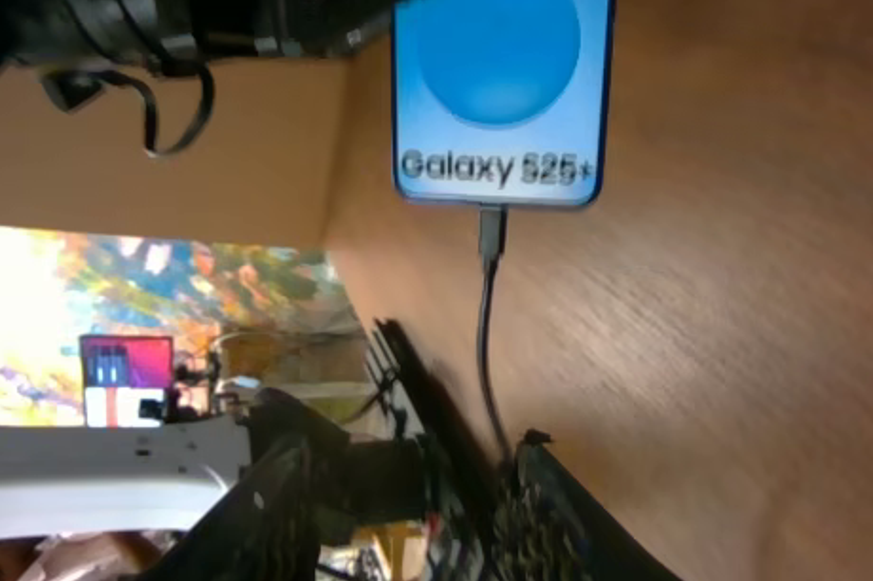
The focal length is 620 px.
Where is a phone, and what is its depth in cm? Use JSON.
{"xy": [503, 37], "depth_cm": 20.8}
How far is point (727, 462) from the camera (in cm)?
25.9
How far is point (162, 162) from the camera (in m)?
0.834
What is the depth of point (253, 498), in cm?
7.1
